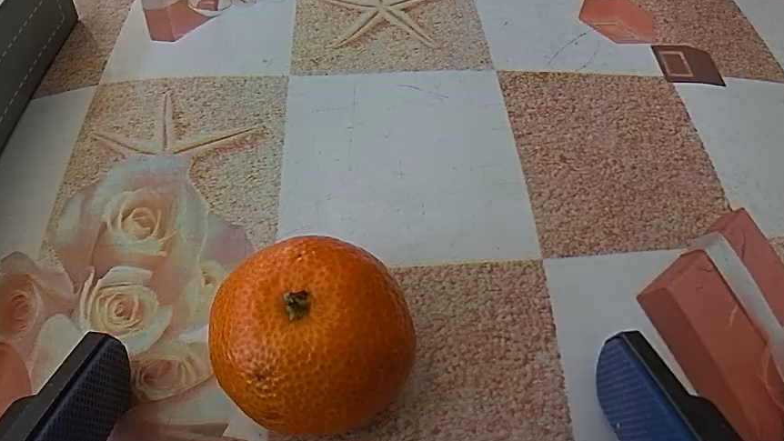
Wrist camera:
**Tell me if the dimpled round orange mandarin located at (312, 337) would slide into a 5 centimetres opening without touching the sides.
A. Yes B. No**
A.

**Camera distance of the dimpled round orange mandarin located at (312, 337)?
A. 6 centimetres B. 9 centimetres**
B.

